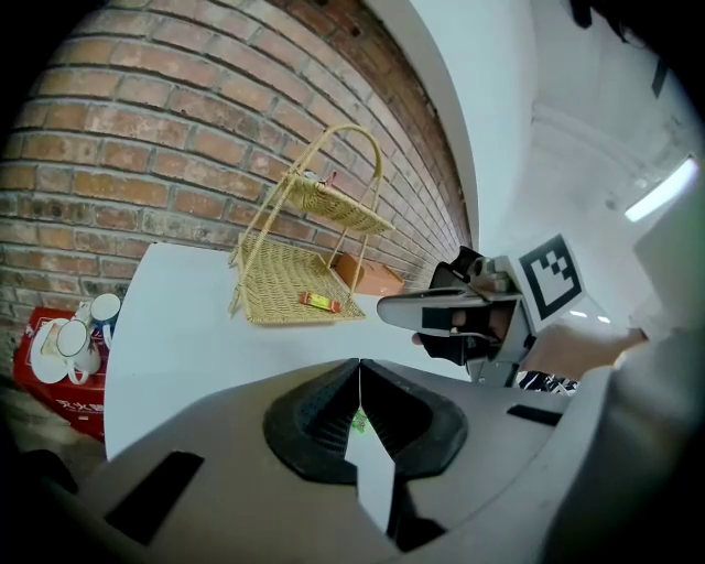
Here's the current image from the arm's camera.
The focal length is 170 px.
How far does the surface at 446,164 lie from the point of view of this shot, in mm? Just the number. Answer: 650
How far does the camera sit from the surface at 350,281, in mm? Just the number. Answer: 536
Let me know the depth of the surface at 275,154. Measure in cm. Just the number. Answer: 28.6
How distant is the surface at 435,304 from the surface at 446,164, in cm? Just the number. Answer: 85.6
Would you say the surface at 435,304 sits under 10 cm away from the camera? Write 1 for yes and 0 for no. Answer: 0
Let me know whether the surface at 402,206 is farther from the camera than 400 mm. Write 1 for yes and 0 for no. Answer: 1
